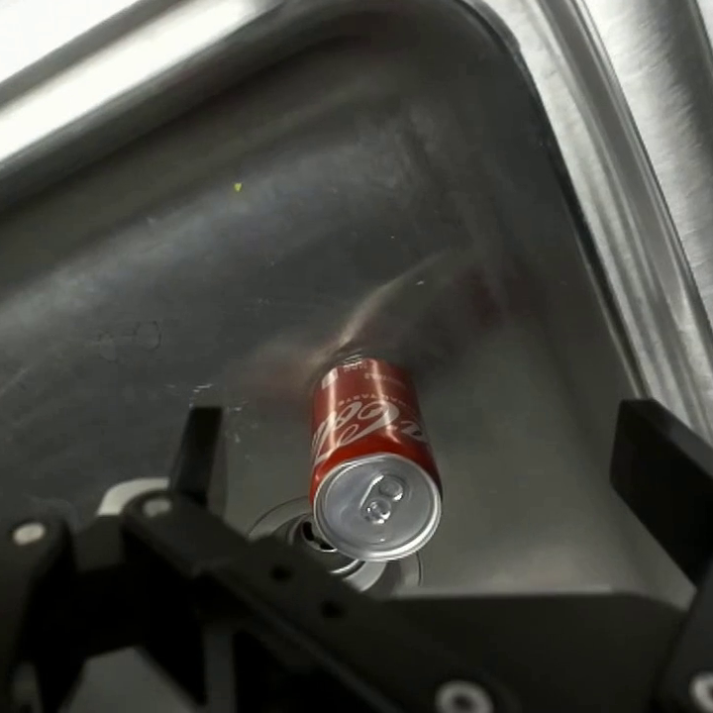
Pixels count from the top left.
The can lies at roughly 32 cm from the camera.
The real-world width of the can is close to 5 cm.
